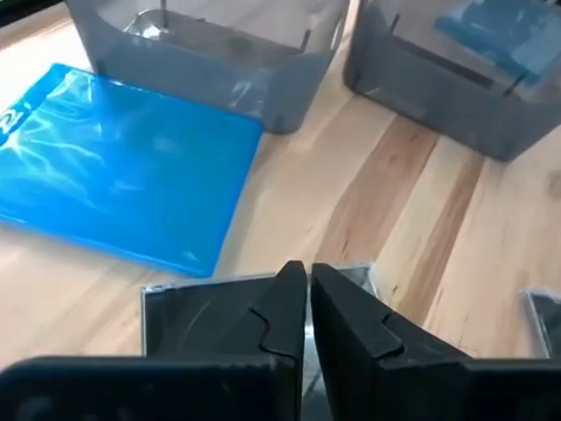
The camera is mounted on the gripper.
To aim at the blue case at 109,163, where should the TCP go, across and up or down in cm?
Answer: left by 12.4, up by 0.2
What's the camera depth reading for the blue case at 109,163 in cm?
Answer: 25.4
